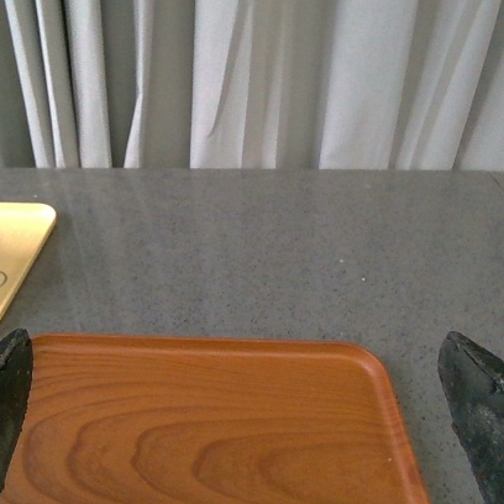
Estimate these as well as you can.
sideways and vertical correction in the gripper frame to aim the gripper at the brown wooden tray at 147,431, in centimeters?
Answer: It's 4.2 cm left and 22.7 cm down.
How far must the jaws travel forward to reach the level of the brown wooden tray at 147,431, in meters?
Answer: Something like 0.156 m.
